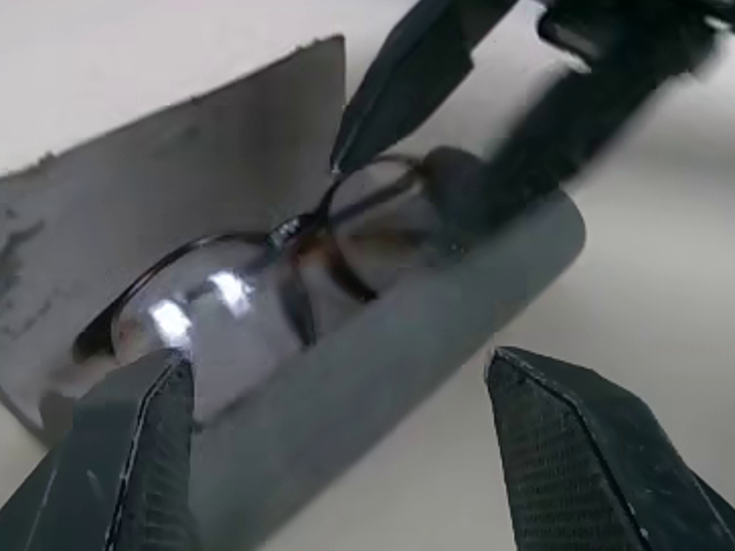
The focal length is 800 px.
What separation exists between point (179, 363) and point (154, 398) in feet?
0.060

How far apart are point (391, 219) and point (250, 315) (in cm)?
5.1

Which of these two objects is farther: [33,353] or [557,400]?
[33,353]

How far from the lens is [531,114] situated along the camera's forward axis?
0.699 feet

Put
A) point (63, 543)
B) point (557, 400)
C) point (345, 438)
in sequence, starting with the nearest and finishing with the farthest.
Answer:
point (63, 543), point (557, 400), point (345, 438)

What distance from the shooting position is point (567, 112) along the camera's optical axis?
0.207m

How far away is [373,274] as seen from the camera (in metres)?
0.222

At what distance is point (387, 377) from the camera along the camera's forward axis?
18.8 centimetres

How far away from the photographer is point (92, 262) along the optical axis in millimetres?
210

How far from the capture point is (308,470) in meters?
0.170

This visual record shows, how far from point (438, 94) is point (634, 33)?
55 mm

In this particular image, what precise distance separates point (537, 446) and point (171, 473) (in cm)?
4.1

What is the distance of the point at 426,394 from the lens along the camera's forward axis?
0.207m

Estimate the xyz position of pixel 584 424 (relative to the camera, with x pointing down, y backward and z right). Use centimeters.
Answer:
(1.5, -8.0, 2.1)

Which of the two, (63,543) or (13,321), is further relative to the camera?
(13,321)

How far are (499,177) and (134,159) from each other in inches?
3.84

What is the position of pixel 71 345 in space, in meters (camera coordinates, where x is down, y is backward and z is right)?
(0.018, -0.202, -0.077)

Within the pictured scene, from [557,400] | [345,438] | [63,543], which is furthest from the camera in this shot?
[345,438]

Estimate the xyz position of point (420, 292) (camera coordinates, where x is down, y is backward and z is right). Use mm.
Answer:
(4, -199, 12)

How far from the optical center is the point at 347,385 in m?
0.179

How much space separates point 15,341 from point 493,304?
12.6cm

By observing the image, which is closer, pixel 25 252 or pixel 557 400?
pixel 557 400

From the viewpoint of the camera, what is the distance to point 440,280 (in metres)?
0.204
